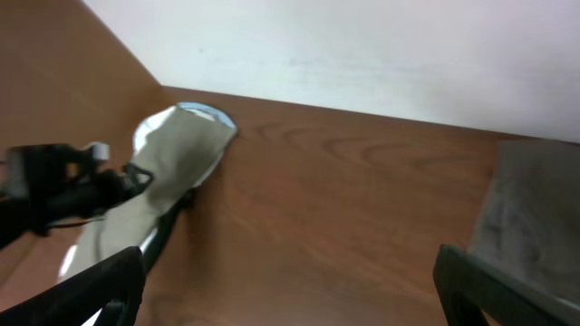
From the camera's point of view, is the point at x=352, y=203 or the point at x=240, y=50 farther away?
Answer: the point at x=240, y=50
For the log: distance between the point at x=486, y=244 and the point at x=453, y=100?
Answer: 259 millimeters
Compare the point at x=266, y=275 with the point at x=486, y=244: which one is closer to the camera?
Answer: the point at x=486, y=244
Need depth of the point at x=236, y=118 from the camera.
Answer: 847 millimeters
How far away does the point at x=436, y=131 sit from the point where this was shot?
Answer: 607 millimeters
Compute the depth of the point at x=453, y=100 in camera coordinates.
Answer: 543 millimeters
